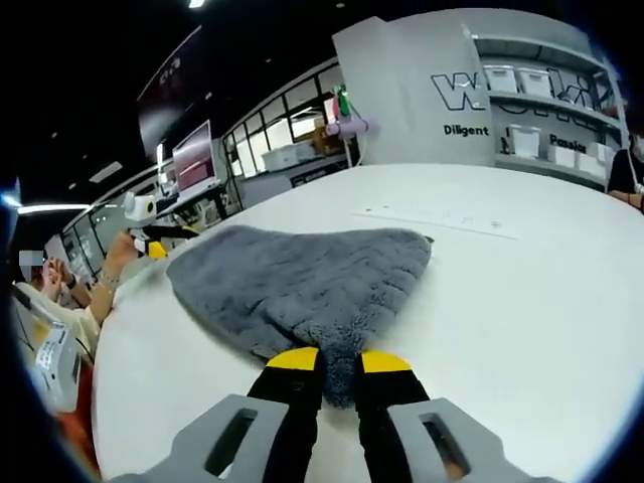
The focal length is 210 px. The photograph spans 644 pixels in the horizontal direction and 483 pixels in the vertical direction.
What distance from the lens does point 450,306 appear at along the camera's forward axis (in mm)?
163

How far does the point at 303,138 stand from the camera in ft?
9.206

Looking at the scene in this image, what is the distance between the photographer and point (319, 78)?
9.762 ft

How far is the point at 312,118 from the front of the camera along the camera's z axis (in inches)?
141.81

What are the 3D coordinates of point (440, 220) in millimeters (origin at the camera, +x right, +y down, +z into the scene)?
(170, -49, 311)

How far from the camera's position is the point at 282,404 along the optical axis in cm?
6.1

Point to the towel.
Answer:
[302, 283]

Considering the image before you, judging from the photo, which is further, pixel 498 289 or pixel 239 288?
pixel 239 288

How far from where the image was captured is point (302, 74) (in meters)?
3.027

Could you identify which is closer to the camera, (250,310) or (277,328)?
(277,328)

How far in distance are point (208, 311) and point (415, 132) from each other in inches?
105.92

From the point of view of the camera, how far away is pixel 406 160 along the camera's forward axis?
239.1cm

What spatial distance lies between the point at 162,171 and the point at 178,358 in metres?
7.563

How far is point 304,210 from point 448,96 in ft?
7.961

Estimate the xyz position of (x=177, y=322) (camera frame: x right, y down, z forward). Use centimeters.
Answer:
(-20.9, 9.5, 21.5)

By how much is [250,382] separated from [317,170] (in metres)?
2.470

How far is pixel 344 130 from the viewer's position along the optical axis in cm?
200.8

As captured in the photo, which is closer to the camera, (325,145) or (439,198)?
(439,198)
